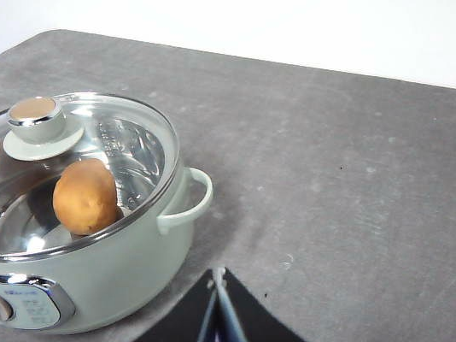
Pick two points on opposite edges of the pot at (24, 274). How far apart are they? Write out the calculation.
True span: about 25.7 cm
Edges: (75, 92), (75, 332)
Span in pixels = 332 - 92 = 240 px
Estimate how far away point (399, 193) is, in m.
0.504
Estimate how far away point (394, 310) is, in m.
0.389
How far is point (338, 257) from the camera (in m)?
0.439
